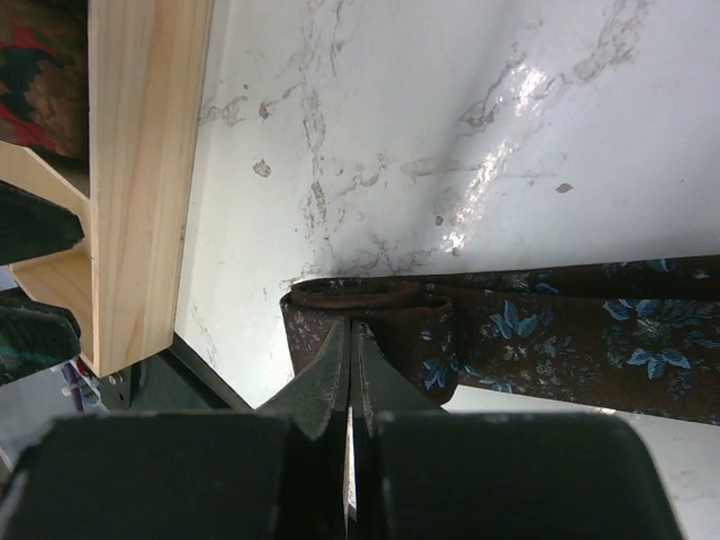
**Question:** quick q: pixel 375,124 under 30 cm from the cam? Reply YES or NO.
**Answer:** YES

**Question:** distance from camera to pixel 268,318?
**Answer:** 22.9 cm

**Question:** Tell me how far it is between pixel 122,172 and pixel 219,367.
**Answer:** 12.7 cm

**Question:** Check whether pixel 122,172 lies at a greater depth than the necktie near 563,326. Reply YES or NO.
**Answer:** YES

